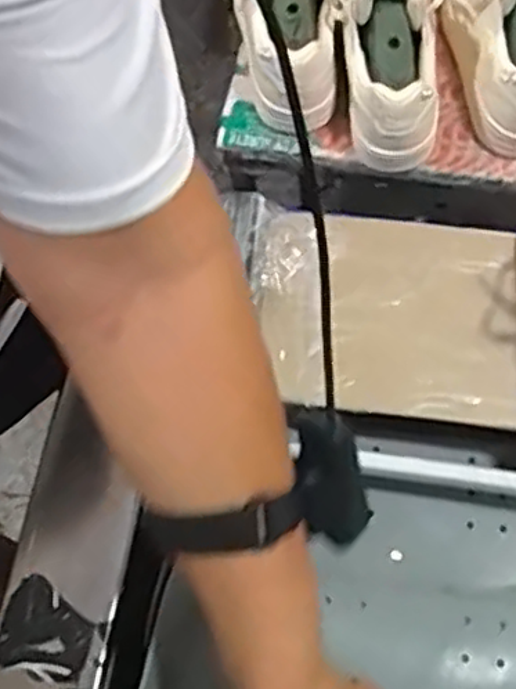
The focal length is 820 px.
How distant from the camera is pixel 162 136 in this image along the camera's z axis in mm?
313

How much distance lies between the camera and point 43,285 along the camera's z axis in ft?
1.187

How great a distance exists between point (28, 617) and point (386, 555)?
0.831 ft

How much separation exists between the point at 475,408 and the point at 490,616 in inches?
5.91

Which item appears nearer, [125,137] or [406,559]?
[125,137]

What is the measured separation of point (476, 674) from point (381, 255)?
0.315 meters

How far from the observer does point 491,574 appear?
1.985 ft

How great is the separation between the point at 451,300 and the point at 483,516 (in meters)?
0.167

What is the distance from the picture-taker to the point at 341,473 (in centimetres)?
43.8

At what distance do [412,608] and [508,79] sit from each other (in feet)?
1.458

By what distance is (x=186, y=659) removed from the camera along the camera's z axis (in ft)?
1.956

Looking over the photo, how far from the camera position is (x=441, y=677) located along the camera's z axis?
1.910ft

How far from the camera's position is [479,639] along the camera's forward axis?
1.928ft

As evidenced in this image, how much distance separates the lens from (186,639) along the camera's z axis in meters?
0.600

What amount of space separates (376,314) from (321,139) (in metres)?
0.234

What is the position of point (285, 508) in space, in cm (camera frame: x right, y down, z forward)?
(1.5, 8.1, 41.3)

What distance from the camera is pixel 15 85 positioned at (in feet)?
0.927

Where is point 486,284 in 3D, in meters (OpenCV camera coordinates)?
(0.179, -0.047, 0.628)

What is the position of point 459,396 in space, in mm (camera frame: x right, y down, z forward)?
(149, 38, 596)
